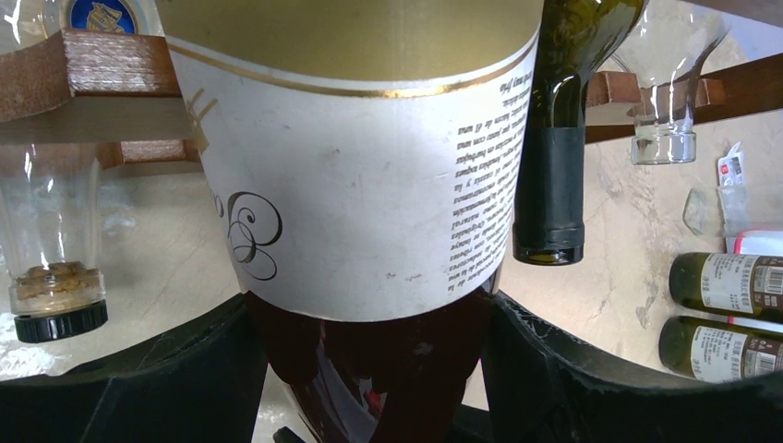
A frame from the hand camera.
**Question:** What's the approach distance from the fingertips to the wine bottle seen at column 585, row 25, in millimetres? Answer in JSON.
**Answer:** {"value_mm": 65}

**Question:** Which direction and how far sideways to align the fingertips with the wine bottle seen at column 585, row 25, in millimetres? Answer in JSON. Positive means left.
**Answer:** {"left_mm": -75}

